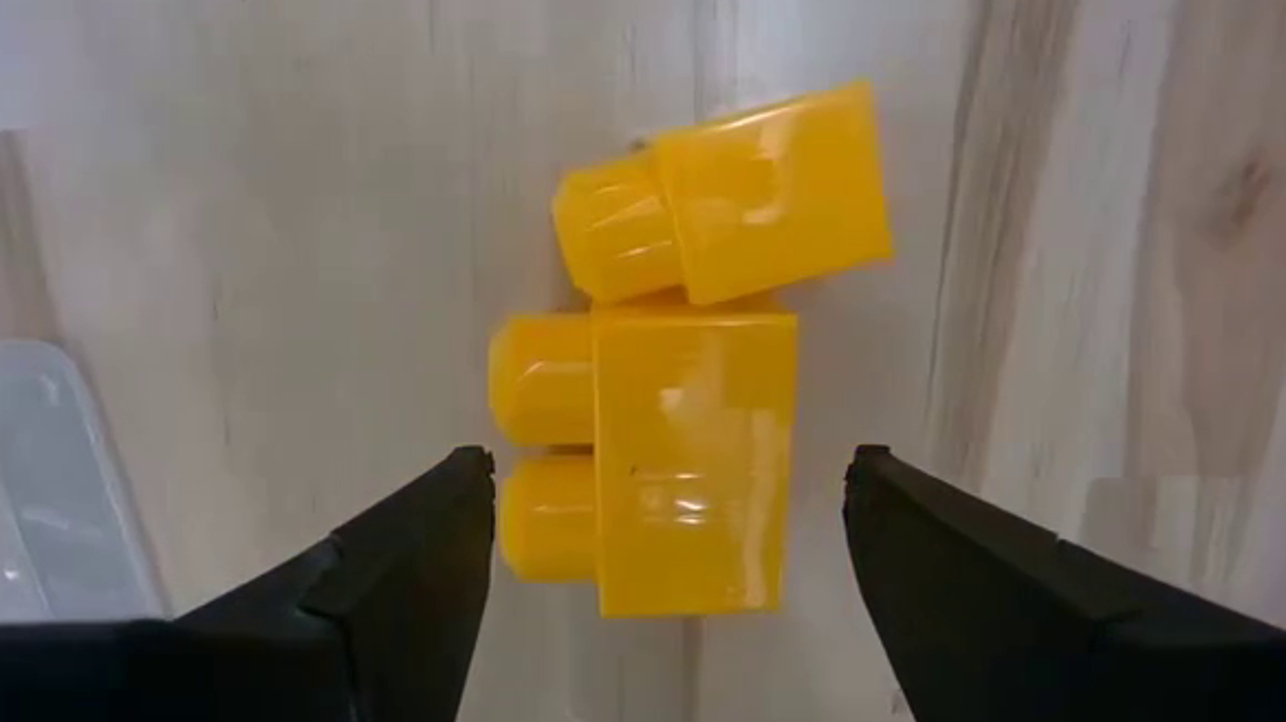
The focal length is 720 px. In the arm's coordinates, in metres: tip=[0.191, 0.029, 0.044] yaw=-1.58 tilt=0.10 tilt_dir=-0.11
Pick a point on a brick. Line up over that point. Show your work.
Brick: at (655, 478)
Where the gripper would land: (660, 419)
Error right in the image ≈ -0.001 m
Error up in the image ≈ -0.012 m
Image right, in the arm's axes = (cos(yaw), sin(yaw)) = (cos(-1.58), sin(-1.58)) = (-0.009, -1.000)
Image up, in the arm's axes = (-sin(yaw), cos(yaw)) = (1.000, -0.009)
Move = error right * image right + error up * image up = -0.001 * (-0.009, -1.000) + (-0.012) * (1.000, -0.009) = (-0.012, 0.001) m
Goal = tip + move = (0.191, 0.029) + (-0.012, 0.001) = (0.179, 0.030) m
Distance to move = sqrt((-0.012)^2 + 0.001^2) = 0.012 m
Lined up already (within 0.02 m)? 0.012 < 0.02, so yes
